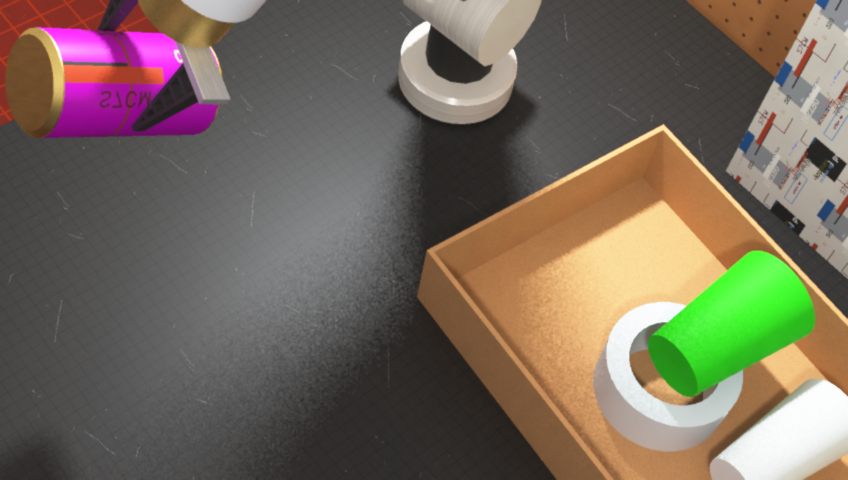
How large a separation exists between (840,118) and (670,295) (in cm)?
20.8

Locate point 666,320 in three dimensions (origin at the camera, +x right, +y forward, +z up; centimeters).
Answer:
(20.0, 101.0, -6.6)

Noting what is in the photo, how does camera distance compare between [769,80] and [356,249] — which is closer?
[356,249]

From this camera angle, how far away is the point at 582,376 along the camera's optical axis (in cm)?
102.7

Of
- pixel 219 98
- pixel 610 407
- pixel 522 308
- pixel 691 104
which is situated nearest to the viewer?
pixel 219 98

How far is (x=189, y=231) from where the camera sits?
1066mm

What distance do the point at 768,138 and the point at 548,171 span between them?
200 mm

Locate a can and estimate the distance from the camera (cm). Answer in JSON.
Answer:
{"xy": [95, 83], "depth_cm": 72.9}

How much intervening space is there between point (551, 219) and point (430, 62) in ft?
0.628

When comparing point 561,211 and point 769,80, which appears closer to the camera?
point 561,211

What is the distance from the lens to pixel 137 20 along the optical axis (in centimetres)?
223.6

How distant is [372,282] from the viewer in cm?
105.8

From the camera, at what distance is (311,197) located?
1100mm

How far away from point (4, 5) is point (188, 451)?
151.1 centimetres

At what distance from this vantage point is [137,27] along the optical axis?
7.307ft

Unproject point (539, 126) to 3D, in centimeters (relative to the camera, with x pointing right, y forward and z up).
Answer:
(11.1, 117.4, 10.9)

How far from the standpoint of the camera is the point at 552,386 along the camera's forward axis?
3.343 feet

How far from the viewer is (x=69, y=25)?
2.212 metres
